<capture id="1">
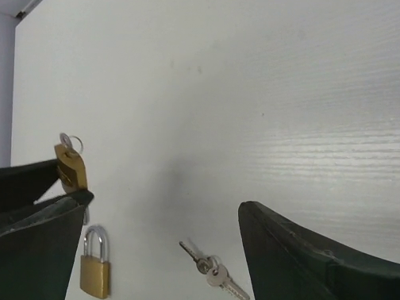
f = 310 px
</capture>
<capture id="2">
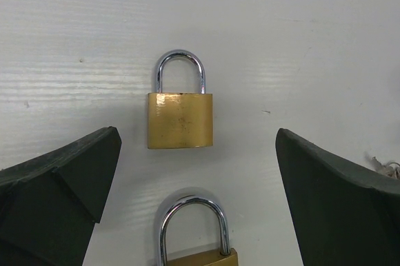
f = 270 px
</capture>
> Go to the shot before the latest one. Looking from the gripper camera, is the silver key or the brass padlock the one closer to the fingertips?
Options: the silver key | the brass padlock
the silver key
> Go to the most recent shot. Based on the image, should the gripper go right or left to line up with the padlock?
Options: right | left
left
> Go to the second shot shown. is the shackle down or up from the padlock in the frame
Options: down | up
down
